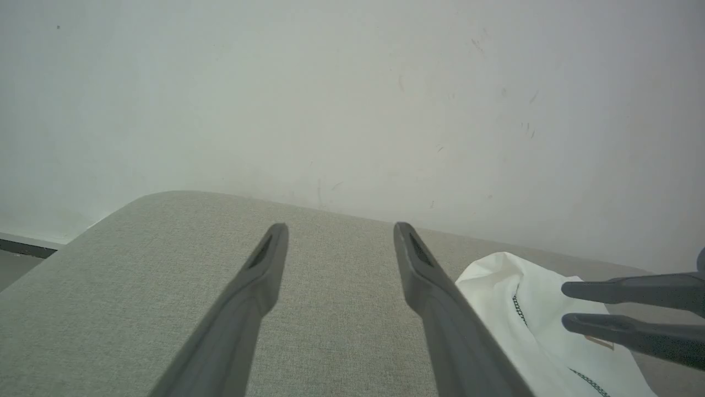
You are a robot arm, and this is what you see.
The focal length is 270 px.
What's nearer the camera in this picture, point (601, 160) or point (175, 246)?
point (175, 246)
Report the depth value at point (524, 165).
about 591 mm
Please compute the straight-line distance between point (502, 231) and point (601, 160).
about 262 mm
